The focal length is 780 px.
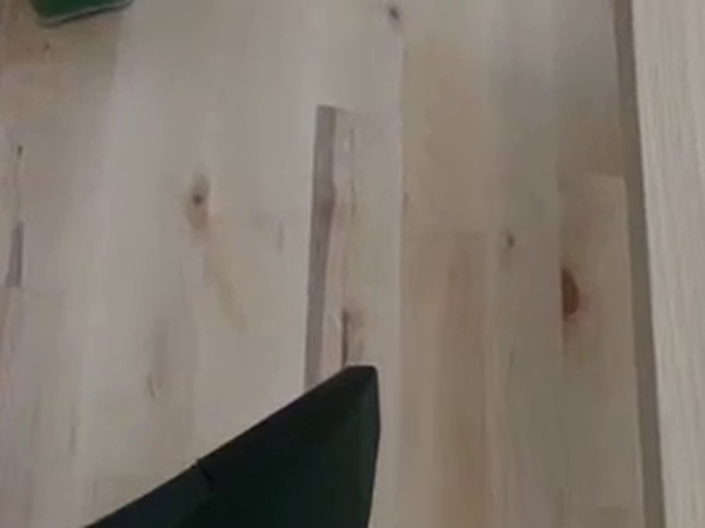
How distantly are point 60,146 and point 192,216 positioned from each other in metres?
0.06

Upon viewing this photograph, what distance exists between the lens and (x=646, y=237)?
249 millimetres

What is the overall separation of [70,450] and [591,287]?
0.26 meters

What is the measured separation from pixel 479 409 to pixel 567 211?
0.12 meters

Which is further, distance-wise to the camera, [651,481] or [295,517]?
[651,481]

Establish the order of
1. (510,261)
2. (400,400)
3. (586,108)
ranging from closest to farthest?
(400,400), (510,261), (586,108)

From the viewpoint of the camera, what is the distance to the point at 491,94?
1.366 ft

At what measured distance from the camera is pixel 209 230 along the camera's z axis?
36.9cm

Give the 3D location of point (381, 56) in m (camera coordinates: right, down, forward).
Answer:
(0.017, -0.108, 0.407)

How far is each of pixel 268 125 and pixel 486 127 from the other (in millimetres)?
113

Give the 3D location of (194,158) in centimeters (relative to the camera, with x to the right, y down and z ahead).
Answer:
(-6.9, -4.8, 37.5)

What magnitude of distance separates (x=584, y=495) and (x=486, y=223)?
148 millimetres

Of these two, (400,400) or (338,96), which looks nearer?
(400,400)

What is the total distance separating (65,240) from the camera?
0.36 m

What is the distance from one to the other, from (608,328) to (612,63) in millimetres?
160

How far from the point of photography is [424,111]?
405mm

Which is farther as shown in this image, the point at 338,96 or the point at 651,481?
the point at 338,96

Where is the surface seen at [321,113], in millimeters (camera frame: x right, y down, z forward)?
(-13, -74, 393)

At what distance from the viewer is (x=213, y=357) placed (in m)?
0.36

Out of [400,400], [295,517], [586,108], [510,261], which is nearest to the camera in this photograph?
[295,517]

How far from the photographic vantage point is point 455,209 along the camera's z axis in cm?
39.6

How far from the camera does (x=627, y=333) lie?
15.78 inches

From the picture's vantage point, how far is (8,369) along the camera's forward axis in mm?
340
